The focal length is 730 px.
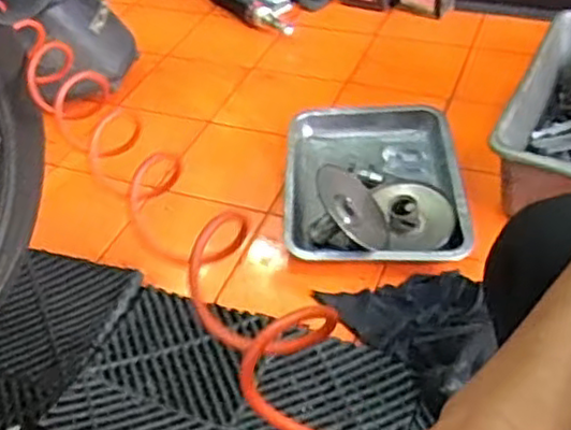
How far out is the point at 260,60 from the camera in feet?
4.798

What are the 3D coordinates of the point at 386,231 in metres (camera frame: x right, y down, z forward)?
(0.145, 0.023, 1.056)

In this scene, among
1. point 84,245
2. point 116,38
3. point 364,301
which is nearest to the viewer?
point 364,301

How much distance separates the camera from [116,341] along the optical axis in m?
0.959

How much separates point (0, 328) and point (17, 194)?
196 millimetres

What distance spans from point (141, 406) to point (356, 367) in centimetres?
26.7

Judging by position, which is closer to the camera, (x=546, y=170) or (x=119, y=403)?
(x=119, y=403)

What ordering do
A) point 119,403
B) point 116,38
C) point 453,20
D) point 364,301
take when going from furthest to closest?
point 453,20 > point 116,38 > point 364,301 > point 119,403

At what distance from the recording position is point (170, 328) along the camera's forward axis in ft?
3.220

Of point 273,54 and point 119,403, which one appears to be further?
point 273,54

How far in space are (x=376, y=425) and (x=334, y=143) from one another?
0.530m

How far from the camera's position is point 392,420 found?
2.832ft

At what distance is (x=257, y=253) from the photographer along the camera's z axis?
105.8 centimetres

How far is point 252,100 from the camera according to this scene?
141.0cm

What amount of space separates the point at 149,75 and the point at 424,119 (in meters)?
0.549

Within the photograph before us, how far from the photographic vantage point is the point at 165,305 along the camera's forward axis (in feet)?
3.321

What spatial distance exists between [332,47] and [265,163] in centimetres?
42.0

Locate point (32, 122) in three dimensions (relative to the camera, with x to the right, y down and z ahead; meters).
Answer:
(-0.330, -0.121, 0.939)

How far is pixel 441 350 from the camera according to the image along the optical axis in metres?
0.884

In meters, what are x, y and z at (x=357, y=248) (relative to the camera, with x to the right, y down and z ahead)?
(0.101, 0.047, 1.024)

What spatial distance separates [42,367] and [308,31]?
37.03 inches

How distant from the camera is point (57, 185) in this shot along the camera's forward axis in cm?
109.1

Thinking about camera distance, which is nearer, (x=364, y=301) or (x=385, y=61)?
(x=364, y=301)
